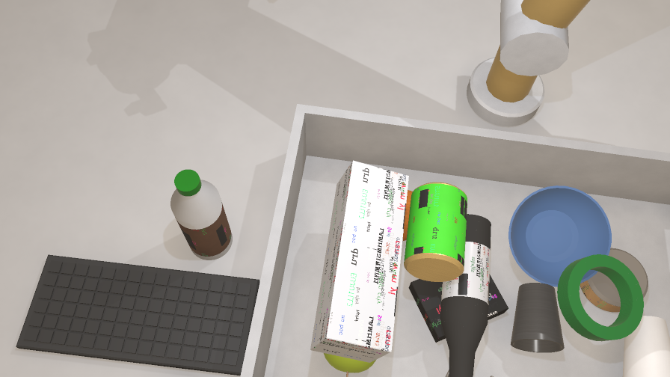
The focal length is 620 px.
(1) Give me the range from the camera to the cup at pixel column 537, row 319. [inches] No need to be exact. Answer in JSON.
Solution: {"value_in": 31}
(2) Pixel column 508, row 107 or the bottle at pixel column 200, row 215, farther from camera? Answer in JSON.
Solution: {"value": "pixel column 508, row 107"}
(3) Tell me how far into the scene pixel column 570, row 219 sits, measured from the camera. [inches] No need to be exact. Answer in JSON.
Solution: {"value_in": 34}
